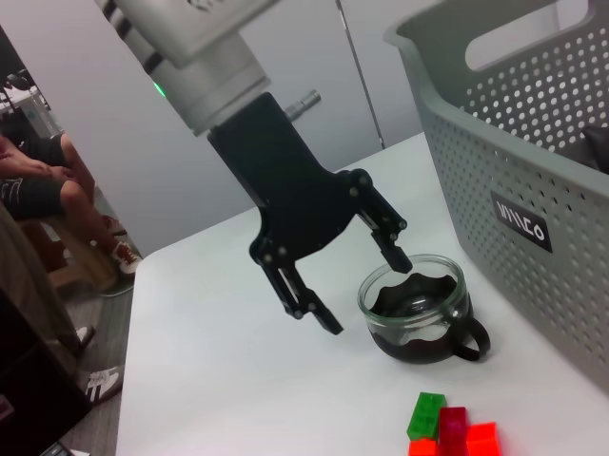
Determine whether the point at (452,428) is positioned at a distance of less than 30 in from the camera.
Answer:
yep
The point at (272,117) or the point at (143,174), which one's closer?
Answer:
the point at (272,117)
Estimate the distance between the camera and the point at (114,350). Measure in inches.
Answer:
76.9 in
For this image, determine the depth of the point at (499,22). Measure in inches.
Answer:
17.9 in
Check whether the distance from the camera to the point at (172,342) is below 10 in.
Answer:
nope
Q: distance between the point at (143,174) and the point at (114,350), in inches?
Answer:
49.7 in
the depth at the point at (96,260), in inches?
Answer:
87.9 in
